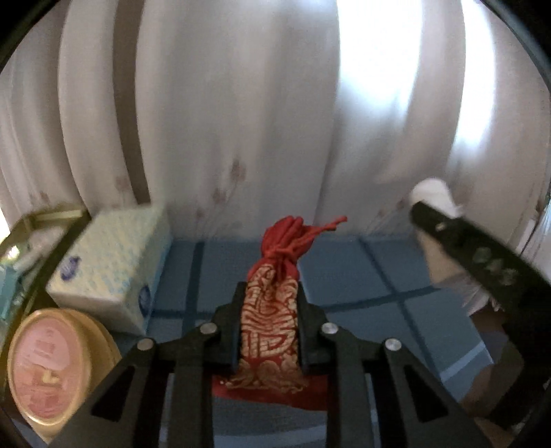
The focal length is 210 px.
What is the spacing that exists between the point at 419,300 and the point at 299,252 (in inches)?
6.52

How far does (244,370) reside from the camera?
0.066 meters

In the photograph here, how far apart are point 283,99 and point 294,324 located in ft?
0.599

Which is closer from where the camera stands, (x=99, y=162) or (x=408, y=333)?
(x=408, y=333)

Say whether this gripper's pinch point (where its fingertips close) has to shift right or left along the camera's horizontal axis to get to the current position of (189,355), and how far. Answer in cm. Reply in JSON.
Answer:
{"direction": "left", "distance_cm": 2.6}

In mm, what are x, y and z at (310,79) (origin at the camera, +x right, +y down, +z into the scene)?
(38, -144, 151)

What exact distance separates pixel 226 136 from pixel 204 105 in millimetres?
39

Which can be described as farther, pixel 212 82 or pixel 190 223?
pixel 190 223

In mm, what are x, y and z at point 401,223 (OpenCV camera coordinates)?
(207, -19, 285)

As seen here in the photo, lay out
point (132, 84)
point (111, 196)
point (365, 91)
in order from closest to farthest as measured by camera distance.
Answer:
1. point (132, 84)
2. point (365, 91)
3. point (111, 196)

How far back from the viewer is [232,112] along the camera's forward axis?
171 mm

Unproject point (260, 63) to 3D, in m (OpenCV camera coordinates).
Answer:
(-0.007, -0.152, 0.139)

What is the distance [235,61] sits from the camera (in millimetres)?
136

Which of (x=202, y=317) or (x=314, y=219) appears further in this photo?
(x=314, y=219)

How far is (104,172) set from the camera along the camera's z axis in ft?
0.589

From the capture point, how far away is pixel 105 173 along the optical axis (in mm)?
181

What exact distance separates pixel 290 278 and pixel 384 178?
215 millimetres

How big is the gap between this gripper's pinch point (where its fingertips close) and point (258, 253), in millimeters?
96

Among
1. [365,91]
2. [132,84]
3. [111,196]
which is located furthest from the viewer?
[111,196]

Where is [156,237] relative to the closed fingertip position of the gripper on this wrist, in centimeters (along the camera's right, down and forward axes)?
(-9.8, -3.3, 3.4)

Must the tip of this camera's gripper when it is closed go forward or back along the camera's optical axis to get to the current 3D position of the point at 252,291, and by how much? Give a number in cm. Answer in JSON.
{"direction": "back", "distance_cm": 3.5}

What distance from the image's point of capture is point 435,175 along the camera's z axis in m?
0.228

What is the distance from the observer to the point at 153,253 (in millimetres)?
158

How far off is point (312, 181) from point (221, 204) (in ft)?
0.351

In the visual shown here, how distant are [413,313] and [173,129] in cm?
30.0

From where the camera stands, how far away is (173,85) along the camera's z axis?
14.4 centimetres

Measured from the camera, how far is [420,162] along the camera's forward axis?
21.6 cm
